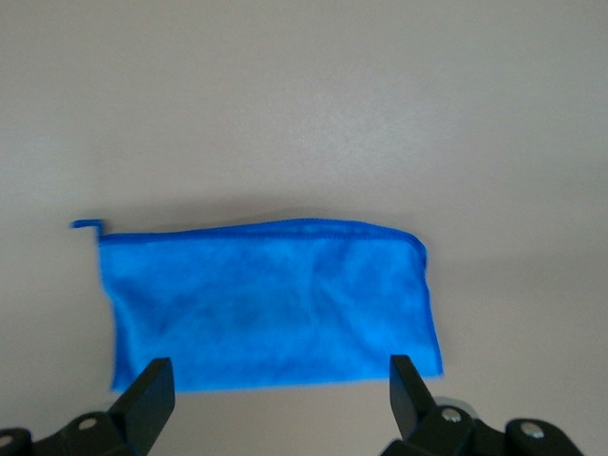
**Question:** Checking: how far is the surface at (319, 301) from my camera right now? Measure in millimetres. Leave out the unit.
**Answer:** 326

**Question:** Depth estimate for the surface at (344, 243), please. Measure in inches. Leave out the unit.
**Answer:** 12.5

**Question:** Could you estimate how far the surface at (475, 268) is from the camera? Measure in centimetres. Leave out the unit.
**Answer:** 32.6

